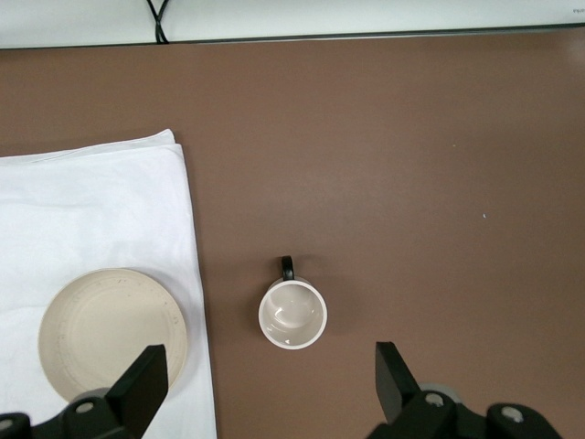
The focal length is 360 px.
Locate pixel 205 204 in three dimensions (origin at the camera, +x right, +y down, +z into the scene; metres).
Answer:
(-0.145, -0.027, 0.573)

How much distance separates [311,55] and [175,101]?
0.771ft

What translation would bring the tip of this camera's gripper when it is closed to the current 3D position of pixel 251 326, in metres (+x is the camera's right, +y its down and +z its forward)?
(-0.059, 0.110, 0.408)

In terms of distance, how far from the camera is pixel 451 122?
23.06 inches

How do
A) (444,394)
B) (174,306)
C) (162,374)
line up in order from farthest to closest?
(174,306) → (162,374) → (444,394)

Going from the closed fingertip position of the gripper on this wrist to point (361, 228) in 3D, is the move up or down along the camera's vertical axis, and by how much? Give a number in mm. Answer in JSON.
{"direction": "up", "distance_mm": 48}

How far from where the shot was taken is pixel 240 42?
582mm

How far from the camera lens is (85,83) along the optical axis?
57.2 centimetres

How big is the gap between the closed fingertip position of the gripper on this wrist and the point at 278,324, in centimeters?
41.8

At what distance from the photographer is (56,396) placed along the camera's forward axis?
55.5 cm

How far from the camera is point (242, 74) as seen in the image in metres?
0.579

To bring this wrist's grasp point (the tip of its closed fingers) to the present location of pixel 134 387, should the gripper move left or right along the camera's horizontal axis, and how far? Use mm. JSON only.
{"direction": "left", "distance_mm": 44}

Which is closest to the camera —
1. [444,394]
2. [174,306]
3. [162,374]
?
[444,394]

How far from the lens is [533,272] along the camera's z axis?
58.4 centimetres

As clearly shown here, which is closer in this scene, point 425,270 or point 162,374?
point 162,374

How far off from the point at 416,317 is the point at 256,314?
0.262 metres

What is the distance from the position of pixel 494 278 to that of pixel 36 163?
2.524ft

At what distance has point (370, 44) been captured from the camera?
1.920ft

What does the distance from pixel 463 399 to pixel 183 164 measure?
59.8 cm

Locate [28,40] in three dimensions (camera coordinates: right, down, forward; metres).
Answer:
(-0.433, -0.294, 0.572)

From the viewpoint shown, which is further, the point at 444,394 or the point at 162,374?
the point at 162,374

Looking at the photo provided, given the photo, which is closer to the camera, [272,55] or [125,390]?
[125,390]

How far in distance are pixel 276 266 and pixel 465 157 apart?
36.1 cm

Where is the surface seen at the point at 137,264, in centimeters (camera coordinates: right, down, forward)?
(-25.0, 7.0, 56.1)

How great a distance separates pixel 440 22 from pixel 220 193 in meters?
0.464

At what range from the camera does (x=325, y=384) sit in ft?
1.879

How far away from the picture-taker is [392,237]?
0.580 m
